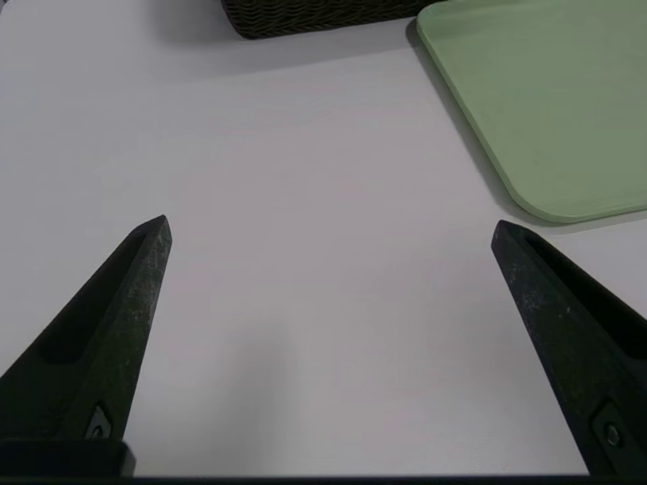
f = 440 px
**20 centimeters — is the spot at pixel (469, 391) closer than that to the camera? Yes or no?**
no

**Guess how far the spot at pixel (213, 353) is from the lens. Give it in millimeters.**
260 millimeters

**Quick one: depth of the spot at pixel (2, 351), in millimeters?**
258 millimeters

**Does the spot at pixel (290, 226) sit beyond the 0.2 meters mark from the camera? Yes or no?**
yes

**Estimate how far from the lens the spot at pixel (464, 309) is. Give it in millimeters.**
277 millimeters

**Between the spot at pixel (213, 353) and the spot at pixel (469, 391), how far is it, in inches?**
5.9 inches

